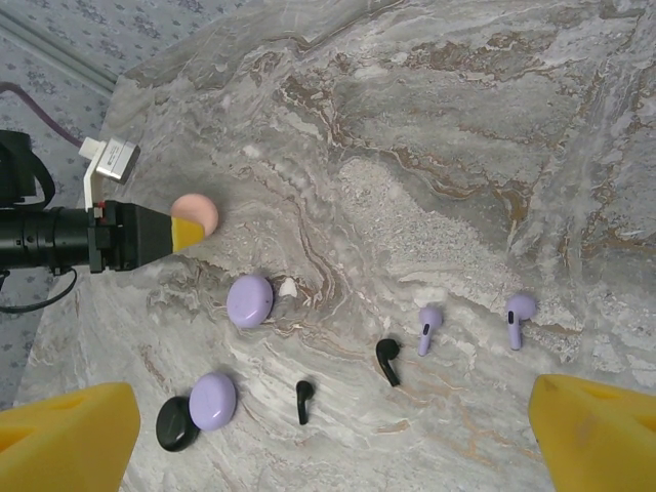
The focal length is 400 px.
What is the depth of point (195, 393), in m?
0.36
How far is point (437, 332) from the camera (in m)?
0.27
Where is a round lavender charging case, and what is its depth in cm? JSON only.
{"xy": [249, 304], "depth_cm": 35.6}
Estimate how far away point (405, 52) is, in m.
0.37
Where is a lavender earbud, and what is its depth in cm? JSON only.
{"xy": [523, 306], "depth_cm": 23.9}
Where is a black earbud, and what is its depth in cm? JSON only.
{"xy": [387, 349], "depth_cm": 28.2}
